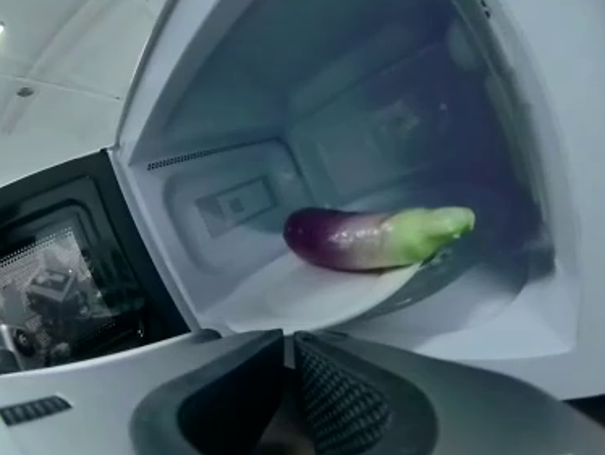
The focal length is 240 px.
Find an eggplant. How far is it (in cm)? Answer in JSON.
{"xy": [343, 240], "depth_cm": 15.7}
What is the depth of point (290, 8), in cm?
11.0
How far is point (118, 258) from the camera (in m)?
0.214
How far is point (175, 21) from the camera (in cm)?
10.5
